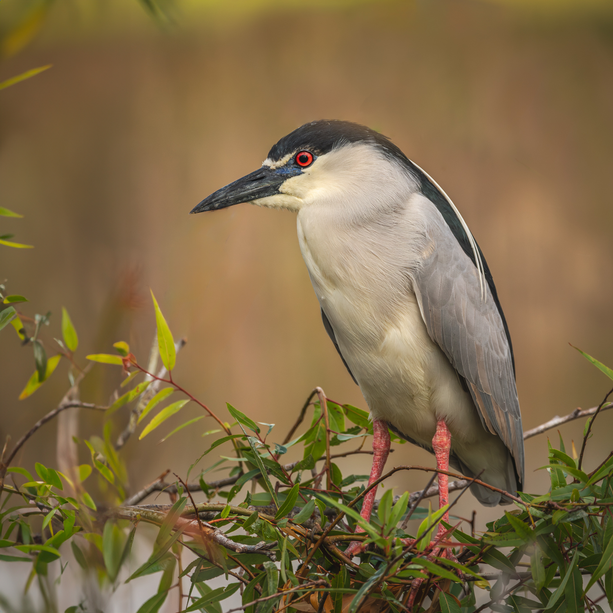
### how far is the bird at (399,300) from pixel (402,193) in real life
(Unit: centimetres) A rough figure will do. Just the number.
10

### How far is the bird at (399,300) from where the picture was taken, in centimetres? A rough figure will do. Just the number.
66

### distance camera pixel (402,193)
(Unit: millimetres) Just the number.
680

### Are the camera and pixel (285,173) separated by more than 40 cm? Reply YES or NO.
YES

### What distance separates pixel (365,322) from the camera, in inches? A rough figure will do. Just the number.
26

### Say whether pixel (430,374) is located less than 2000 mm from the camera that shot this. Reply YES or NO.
YES

